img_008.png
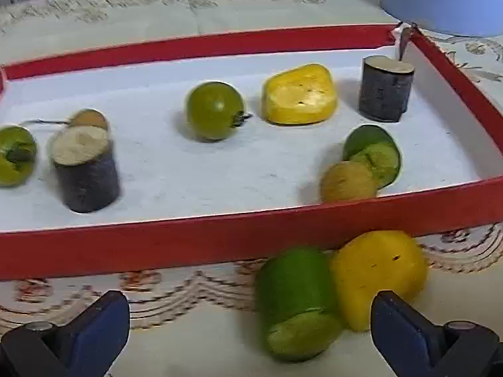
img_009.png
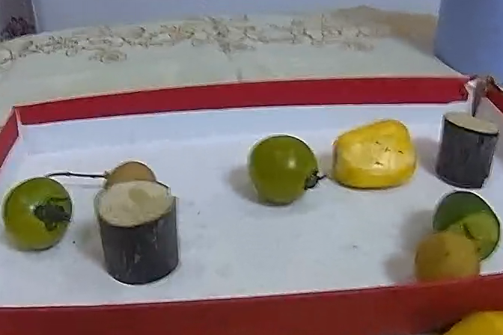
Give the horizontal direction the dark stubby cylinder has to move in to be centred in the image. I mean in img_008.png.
Right
